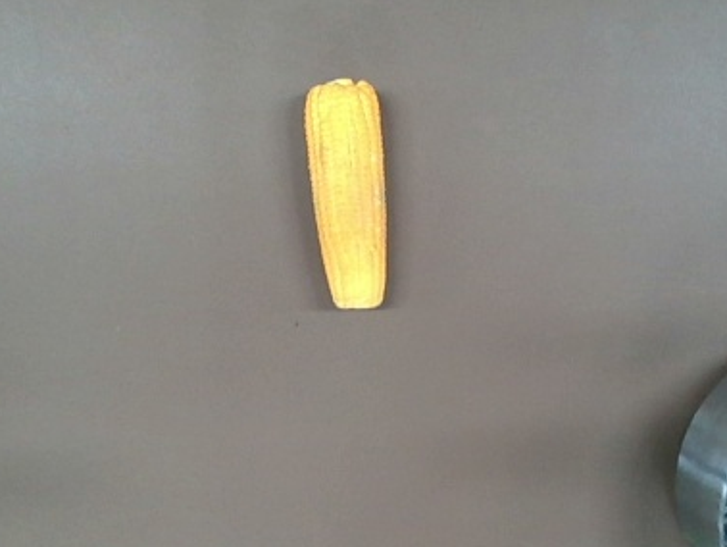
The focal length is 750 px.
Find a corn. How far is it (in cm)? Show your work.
Location: (339, 108)
Edges: (339, 79), (356, 306)
Apparent size = sqrt((356 - 339)^2 + (306 - 79)^2) = 228 px
Real size ≈ 15.1 cm
Distance = focal length * real size / apparent size = 750 * 15.1 / 228 = 49.7 cm
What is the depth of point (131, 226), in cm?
54.0
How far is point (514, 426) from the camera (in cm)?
58.7
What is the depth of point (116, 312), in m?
0.556
